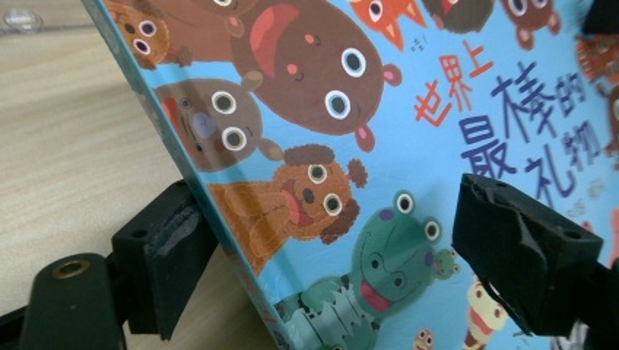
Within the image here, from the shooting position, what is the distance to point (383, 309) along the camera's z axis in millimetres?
93

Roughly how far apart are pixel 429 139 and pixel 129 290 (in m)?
0.09

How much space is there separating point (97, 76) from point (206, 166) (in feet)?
0.44

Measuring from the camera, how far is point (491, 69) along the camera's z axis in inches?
4.90

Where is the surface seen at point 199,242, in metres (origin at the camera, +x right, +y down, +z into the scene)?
(-0.029, 0.018, 0.082)

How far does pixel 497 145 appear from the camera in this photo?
0.12m

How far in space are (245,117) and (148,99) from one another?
23 mm

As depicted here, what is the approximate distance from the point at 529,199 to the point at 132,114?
6.76 inches

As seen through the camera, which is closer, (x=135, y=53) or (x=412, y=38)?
(x=135, y=53)

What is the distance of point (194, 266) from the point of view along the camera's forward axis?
0.265ft

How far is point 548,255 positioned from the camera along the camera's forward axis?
6.5 centimetres

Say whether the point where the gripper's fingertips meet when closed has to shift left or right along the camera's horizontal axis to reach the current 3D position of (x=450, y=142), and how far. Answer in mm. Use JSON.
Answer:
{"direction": "right", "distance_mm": 39}

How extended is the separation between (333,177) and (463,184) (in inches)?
1.49

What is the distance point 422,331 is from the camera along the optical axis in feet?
0.32

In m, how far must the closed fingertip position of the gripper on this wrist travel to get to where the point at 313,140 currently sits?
0.03

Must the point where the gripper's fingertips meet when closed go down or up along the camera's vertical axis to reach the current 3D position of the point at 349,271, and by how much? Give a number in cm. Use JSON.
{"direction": "down", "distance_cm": 2.0}

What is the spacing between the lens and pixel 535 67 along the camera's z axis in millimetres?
141

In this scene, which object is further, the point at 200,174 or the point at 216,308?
the point at 216,308

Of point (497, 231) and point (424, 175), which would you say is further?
point (424, 175)

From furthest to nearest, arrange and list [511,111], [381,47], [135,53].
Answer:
[511,111] > [381,47] > [135,53]

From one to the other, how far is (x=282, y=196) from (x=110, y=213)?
3.63 inches

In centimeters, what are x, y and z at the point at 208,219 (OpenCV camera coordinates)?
(-2.6, 1.1, 8.2)

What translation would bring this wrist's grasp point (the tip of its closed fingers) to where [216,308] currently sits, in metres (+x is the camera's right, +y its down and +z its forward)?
(-0.048, 0.048, 0.017)

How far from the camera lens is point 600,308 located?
0.06 m

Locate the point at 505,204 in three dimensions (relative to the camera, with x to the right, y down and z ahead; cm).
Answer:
(4.8, 0.7, 7.7)

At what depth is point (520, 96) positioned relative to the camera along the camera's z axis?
0.13 m

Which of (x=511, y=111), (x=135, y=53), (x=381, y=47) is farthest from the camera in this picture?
(x=511, y=111)
